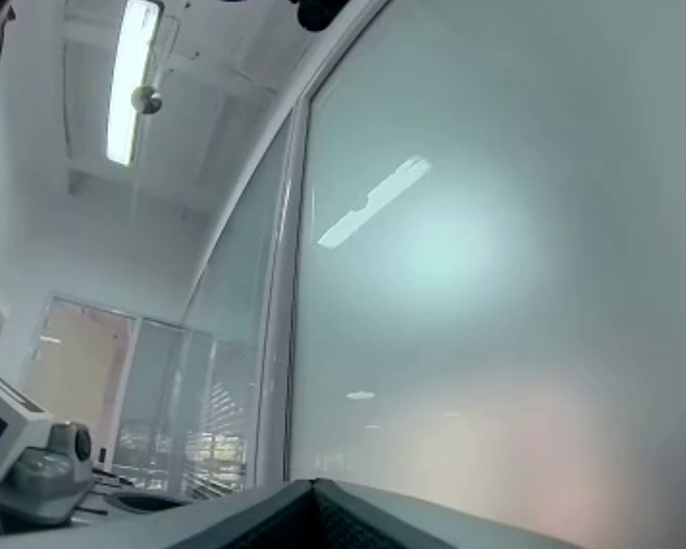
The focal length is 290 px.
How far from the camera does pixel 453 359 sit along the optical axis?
0.944 feet

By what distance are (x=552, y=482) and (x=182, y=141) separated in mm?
3319

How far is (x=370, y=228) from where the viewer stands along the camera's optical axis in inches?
19.85

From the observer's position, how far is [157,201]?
322.1cm

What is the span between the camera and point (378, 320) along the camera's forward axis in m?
0.40

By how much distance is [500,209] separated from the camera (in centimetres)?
31.4

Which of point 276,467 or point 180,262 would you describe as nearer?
point 276,467

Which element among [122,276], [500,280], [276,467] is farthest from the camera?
[122,276]

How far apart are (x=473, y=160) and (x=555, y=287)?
0.21 m

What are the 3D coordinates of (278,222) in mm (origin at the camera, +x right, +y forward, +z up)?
(-158, 726, 132)

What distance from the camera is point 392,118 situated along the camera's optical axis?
59.0cm

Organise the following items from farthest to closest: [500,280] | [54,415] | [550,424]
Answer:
1. [54,415]
2. [500,280]
3. [550,424]

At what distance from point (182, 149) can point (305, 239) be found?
2736 millimetres

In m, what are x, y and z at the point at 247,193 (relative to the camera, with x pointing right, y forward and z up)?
(-0.483, 1.481, 0.429)

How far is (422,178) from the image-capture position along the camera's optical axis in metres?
0.44

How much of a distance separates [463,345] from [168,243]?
11.801 ft

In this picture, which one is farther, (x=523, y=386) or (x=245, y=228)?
(x=245, y=228)

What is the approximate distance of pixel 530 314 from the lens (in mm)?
242

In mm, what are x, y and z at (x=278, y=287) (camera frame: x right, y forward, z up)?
(-133, 598, -26)

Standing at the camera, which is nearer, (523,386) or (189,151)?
(523,386)

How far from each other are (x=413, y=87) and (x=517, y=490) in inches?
26.75

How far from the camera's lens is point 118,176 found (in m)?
2.75

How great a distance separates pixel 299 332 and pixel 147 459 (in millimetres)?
2746
